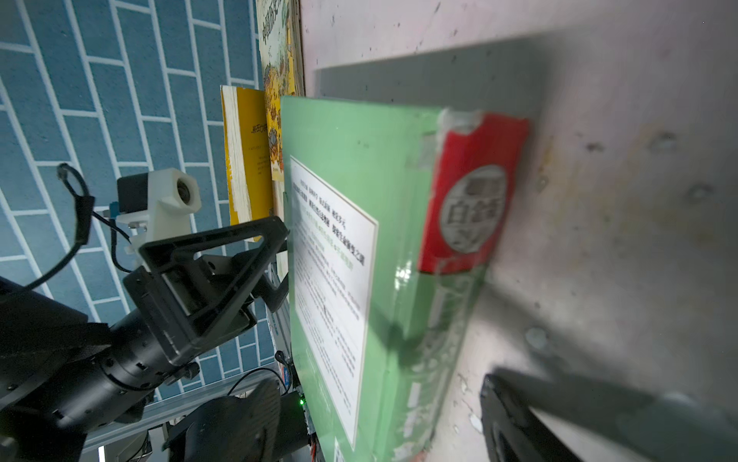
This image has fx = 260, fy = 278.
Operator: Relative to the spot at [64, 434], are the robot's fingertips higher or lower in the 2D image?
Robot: higher
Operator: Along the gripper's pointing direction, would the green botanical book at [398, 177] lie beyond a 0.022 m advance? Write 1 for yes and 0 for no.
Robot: 0
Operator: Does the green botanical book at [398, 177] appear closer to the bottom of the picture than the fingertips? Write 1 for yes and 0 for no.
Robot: 0
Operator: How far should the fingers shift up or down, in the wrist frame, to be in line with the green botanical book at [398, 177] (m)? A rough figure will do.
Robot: 0.07 m up
